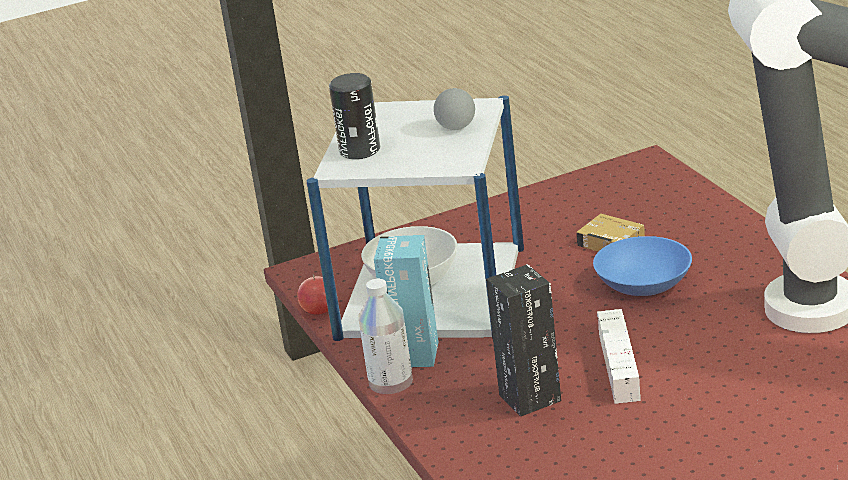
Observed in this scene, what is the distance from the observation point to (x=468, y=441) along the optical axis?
2409 millimetres

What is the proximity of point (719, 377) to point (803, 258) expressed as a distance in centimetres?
21.9

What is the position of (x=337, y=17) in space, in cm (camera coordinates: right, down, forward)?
(-33.2, -85.4, 639.0)

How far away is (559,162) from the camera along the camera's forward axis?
5.08m

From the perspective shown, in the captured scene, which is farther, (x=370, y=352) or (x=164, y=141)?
(x=164, y=141)

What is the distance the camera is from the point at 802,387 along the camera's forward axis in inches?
95.67

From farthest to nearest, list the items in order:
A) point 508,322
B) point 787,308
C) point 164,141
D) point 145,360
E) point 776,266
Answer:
point 164,141
point 145,360
point 776,266
point 787,308
point 508,322

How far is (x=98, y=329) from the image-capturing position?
4524 mm

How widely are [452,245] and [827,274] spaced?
0.63 meters

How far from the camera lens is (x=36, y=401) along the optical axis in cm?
424.3

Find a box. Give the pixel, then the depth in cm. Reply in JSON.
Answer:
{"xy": [607, 232], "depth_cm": 284.4}

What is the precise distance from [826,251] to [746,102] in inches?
113.35

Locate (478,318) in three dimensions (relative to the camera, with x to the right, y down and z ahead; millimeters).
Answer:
(88, 126, 2676)

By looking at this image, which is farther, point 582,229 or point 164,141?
point 164,141

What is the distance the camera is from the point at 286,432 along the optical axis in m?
3.99

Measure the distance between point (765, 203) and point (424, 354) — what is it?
2.35 meters

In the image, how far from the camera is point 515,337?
238.4cm

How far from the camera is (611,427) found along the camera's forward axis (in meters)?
2.40
